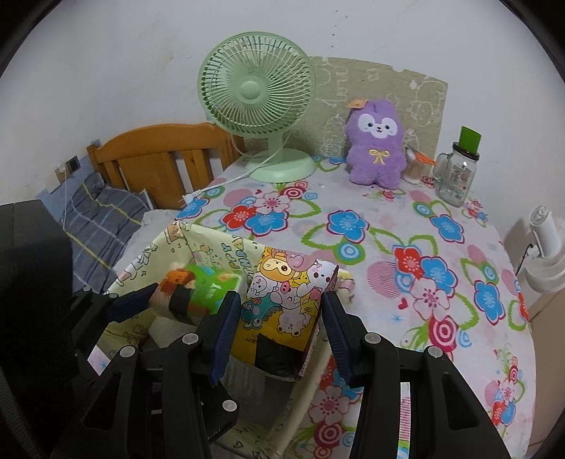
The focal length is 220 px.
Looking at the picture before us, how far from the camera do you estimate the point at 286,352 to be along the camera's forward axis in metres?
0.107

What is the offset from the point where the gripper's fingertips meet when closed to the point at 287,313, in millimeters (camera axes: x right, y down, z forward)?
(3, 3, -14)

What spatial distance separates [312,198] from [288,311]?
0.332 meters

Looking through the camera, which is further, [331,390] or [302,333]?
[331,390]

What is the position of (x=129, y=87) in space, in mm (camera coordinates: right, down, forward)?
(-583, -598, 524)

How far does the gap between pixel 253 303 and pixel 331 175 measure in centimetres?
43.5

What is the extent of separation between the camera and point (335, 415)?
6.21 inches

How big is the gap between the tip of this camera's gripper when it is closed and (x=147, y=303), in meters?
0.114

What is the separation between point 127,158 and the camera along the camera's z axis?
74.4 centimetres

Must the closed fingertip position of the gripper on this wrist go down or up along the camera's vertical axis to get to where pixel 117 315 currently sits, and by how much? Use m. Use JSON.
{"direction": "down", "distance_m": 0.018}

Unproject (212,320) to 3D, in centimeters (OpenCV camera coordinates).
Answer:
(-3.1, 3.6, 9.2)

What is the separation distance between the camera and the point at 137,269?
0.186m

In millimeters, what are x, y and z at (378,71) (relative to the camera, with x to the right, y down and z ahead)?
(238, -414, 367)

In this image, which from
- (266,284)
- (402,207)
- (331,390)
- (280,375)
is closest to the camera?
(280,375)

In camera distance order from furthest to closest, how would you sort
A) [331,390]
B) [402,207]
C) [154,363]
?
[402,207]
[331,390]
[154,363]

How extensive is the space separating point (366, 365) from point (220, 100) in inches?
16.65

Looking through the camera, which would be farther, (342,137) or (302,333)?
(342,137)

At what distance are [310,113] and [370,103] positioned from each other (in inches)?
6.49

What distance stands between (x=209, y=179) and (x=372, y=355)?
29.96 inches

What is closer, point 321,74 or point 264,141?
point 321,74

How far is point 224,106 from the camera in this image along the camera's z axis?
0.334 m

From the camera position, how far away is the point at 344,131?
513mm

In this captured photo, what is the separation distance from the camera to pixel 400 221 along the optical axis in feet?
1.178

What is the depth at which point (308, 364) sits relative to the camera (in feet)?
0.404

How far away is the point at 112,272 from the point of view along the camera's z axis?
0.624 meters

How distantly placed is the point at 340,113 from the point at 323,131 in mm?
75

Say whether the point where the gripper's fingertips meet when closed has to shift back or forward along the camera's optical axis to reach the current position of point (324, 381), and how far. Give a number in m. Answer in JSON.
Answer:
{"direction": "forward", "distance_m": 0.058}
